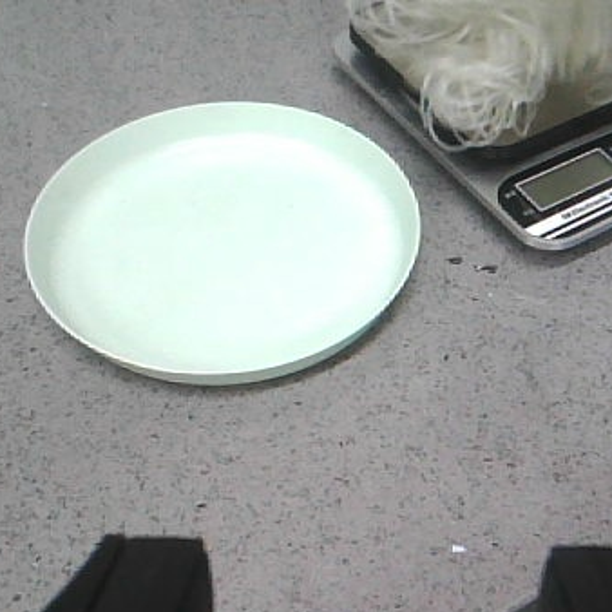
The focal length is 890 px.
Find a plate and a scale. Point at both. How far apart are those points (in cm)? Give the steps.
Plate: at (221, 243), depth ≈ 43.1 cm
Scale: at (594, 171), depth ≈ 44.2 cm
Gap across the image ≈ 18.7 cm
Depth gap = 44.2 − 43.1 = 1.1 cm
Straight-line distance = √(gap across the image² + depth gap²) = √(18.7² + 1.1²) = 18.7 cm
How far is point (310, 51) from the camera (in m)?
0.537
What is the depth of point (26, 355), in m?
0.393
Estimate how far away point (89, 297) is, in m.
0.402
